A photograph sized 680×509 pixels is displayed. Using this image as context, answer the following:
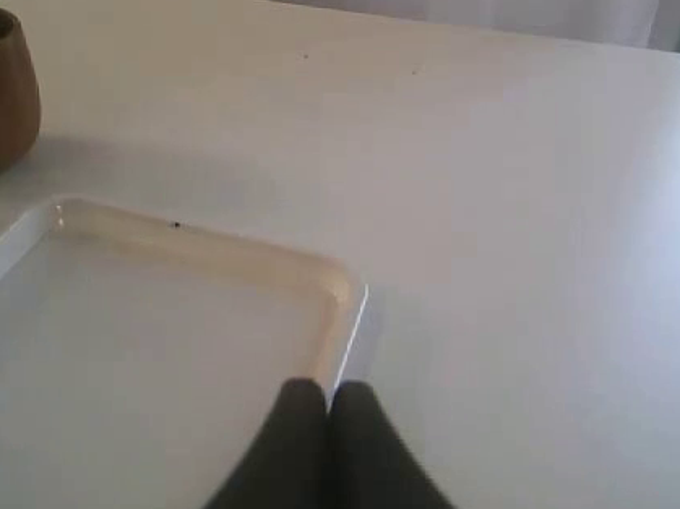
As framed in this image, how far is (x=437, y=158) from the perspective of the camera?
511mm

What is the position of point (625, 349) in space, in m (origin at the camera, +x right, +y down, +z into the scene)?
(0.132, 0.044, 0.377)

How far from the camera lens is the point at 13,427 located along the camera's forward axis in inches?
12.05

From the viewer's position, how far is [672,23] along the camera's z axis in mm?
711

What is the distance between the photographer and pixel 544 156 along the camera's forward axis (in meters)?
0.53

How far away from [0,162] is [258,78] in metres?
0.21

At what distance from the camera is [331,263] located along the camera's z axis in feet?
1.30

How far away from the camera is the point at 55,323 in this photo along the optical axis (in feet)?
1.17

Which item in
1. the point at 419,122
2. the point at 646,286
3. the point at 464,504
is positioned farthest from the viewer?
the point at 419,122

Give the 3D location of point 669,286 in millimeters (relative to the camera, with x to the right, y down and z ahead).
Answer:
(170, 16, 421)

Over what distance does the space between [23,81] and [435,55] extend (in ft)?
1.12

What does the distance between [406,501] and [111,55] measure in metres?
0.56

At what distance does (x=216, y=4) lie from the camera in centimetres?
70.0

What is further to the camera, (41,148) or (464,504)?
(41,148)

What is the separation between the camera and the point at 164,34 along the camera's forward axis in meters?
0.63

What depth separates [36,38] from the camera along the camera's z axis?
605 millimetres

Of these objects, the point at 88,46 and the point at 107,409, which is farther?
the point at 88,46

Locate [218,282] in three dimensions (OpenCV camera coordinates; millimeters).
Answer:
(-59, 14, 388)

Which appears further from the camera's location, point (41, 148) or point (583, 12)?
point (583, 12)

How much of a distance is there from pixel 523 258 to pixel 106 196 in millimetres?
230

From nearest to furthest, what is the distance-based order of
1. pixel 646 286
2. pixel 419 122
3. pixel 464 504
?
pixel 464 504 < pixel 646 286 < pixel 419 122

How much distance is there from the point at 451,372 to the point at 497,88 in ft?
1.05

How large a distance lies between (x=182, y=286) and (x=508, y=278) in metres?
0.17
